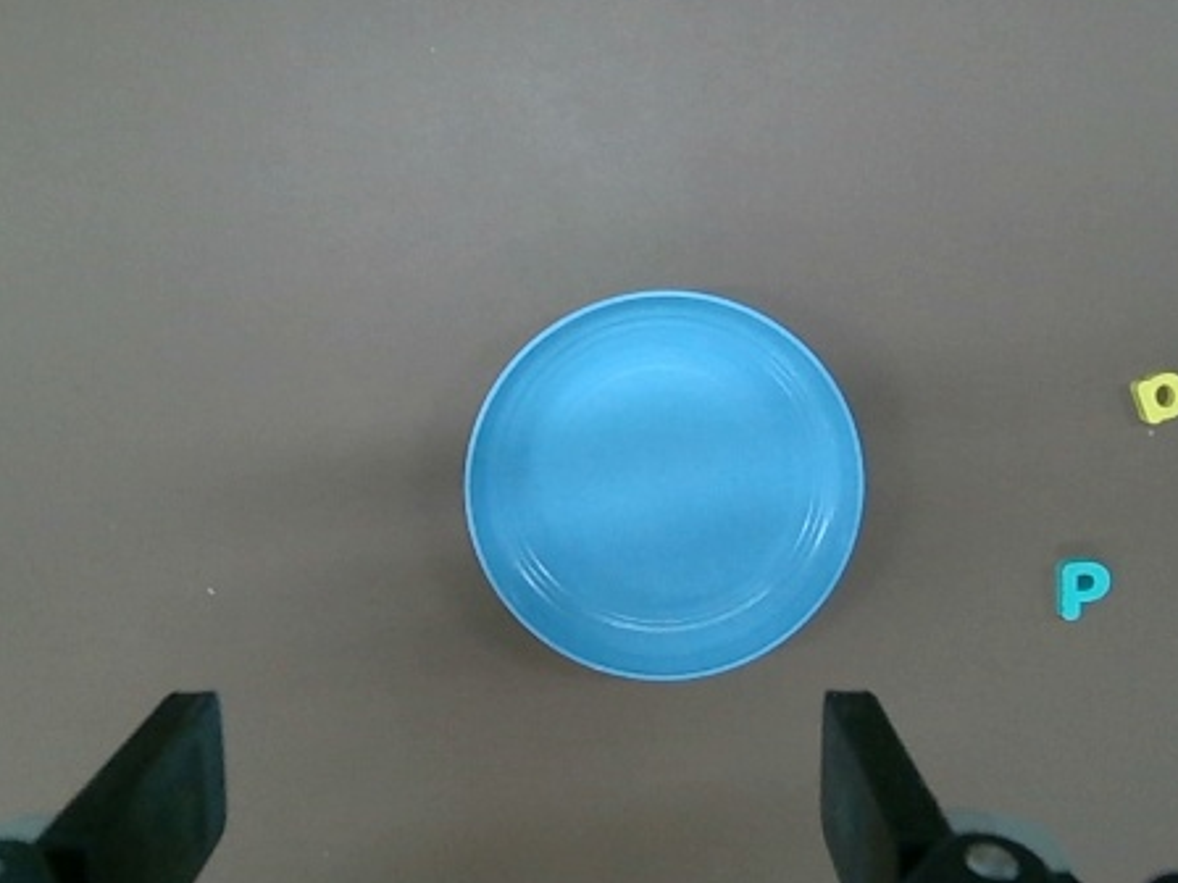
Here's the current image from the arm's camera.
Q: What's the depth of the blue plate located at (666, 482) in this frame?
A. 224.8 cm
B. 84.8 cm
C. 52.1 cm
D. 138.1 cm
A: C
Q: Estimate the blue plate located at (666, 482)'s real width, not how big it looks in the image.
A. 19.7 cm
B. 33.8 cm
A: A
